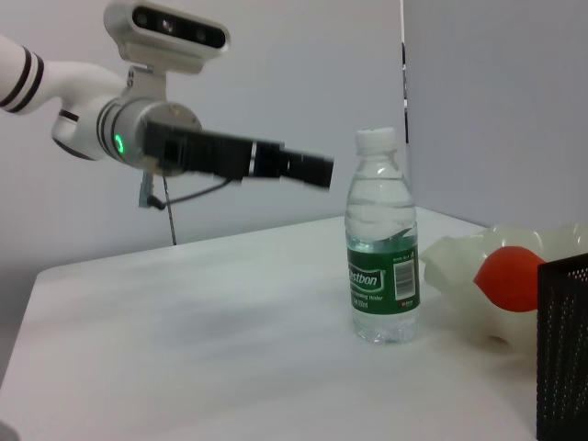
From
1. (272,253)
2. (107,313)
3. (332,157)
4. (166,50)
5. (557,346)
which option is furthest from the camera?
(332,157)

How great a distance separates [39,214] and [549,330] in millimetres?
716

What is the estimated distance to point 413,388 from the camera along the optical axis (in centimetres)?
40.5

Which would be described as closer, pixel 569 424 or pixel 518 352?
pixel 569 424

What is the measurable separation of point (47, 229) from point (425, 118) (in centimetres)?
60.1

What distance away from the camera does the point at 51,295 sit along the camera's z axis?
26.71 inches

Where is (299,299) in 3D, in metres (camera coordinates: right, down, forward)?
(0.000, 0.083, 0.593)

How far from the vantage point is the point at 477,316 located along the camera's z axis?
0.449 meters

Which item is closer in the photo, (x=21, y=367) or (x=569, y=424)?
(x=569, y=424)

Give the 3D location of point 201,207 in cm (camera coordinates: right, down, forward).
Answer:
(-15.6, -2.3, 88.2)

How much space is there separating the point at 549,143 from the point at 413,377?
0.384 m

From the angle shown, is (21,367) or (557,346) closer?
(557,346)

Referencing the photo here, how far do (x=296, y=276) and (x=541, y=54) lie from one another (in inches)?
15.19

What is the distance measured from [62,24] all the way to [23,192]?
0.239m

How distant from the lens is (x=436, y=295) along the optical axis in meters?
0.570

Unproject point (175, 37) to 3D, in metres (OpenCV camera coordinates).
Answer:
(-0.088, -0.132, 0.400)

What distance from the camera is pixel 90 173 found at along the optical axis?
0.819m

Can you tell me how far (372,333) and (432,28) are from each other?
550 mm

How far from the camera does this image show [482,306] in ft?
1.397

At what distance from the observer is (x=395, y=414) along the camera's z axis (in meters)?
0.376

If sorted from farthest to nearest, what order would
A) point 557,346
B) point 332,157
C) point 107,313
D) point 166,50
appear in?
point 332,157, point 107,313, point 166,50, point 557,346

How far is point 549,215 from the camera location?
685 millimetres

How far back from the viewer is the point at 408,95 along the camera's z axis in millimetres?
936
